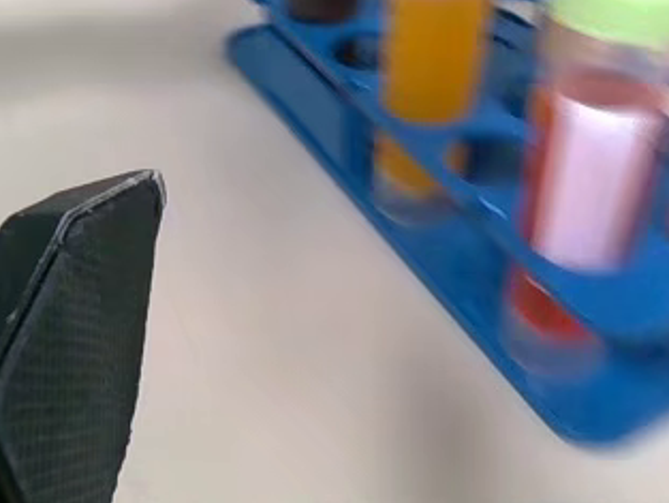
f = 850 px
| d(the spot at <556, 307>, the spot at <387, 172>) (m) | 0.076 |
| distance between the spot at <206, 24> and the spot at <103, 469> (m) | 0.315 |
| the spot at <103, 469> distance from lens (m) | 0.080 |
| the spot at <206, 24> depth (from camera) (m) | 0.369 |
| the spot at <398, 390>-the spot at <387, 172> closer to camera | spot at <398, 390> |
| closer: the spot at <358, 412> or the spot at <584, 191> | spot at <584, 191> |
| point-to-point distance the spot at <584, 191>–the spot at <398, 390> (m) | 0.075 |
